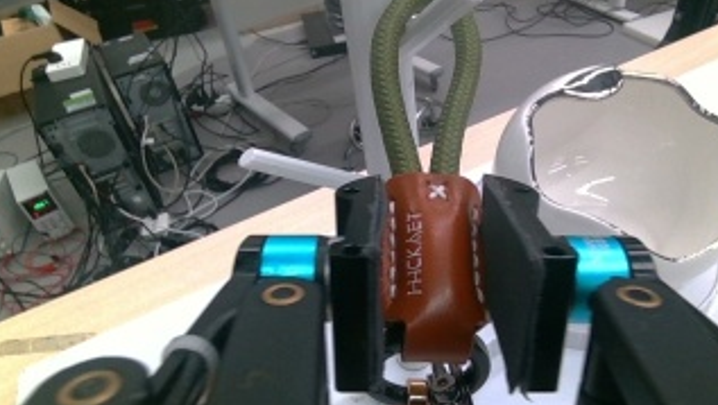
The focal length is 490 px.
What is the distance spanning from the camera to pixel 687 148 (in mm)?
279

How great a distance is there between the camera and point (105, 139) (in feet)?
4.224

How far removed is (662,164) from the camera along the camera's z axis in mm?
291

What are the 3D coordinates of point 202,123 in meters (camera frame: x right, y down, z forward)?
(-0.557, -0.283, 1.808)

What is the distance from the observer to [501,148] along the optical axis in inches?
10.51

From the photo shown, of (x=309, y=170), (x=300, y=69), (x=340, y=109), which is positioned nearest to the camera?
(x=309, y=170)

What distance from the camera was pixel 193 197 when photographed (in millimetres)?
1471

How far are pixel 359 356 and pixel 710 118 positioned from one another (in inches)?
11.27

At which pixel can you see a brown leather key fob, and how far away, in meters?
[431,268], 0.098 meters

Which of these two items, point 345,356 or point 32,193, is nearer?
point 345,356

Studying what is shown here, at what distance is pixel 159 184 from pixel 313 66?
87.1 cm

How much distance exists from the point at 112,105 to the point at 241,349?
1.444 meters

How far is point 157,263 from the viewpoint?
1.277 feet

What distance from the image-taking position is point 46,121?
3.947 feet

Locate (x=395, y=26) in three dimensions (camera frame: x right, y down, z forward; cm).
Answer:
(1.0, -4.6, 13.0)

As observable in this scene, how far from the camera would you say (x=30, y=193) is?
1.378 meters

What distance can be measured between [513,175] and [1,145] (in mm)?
2253

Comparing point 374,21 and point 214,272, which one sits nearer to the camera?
point 374,21
